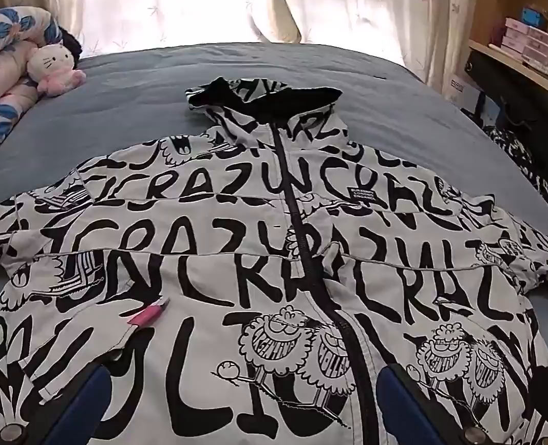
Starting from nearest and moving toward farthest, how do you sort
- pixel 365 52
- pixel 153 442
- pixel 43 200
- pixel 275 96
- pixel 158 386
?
pixel 153 442
pixel 158 386
pixel 43 200
pixel 275 96
pixel 365 52

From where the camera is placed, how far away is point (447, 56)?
1230 mm

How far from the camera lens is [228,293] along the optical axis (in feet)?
0.955

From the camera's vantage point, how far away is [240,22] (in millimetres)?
1185

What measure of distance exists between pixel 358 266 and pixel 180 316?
198mm

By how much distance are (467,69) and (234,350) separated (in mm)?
1483

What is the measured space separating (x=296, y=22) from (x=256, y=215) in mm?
1188

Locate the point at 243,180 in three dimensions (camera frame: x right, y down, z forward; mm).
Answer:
(-43, -60, 450)

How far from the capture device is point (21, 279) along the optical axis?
25.8 cm

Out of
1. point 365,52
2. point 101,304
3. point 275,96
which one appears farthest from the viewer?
point 365,52

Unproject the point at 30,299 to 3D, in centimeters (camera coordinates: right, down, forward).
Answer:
(-24.5, 6.8, 24.2)

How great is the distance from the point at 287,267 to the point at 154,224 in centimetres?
16.7

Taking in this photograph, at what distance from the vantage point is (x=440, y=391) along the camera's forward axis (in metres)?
0.202

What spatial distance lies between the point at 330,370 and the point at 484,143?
81.0 centimetres

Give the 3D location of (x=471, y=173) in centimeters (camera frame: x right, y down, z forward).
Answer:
(41.5, -12.0, 56.8)

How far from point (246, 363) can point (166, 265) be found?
140 mm

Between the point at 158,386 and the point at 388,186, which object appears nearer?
the point at 158,386

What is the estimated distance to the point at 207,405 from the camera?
18.0cm

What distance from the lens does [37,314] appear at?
0.231 m

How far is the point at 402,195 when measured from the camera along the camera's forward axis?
467 mm

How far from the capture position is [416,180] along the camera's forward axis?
0.502 m

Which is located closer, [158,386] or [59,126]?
[158,386]

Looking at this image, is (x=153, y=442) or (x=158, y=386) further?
(x=158, y=386)
